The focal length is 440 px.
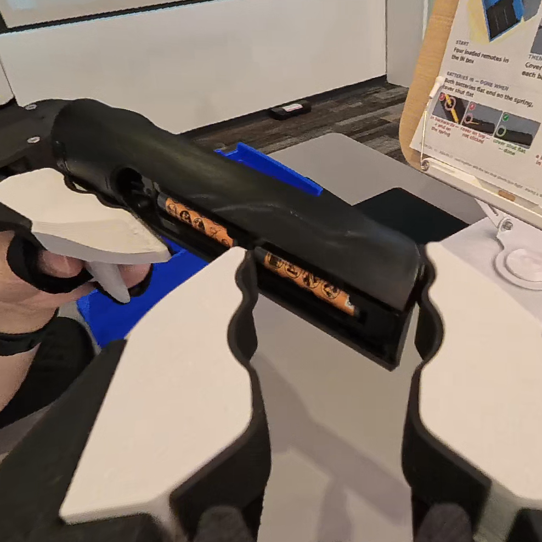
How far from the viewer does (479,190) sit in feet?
1.335

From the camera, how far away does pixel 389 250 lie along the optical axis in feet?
0.382

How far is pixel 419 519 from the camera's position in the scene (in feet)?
1.038

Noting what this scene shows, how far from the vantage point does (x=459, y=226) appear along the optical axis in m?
0.597

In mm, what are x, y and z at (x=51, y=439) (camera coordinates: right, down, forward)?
(-34, 27, 78)

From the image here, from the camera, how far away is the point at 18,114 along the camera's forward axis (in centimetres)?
26.2

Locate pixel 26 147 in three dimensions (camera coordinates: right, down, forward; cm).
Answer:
(-11.1, -5.8, 23.3)

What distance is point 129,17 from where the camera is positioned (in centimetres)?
263.7

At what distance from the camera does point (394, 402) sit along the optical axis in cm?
40.2

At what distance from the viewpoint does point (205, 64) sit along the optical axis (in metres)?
2.927

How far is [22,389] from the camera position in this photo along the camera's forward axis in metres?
0.476

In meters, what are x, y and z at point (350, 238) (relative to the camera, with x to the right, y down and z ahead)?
(0.024, -0.009, 0.122)
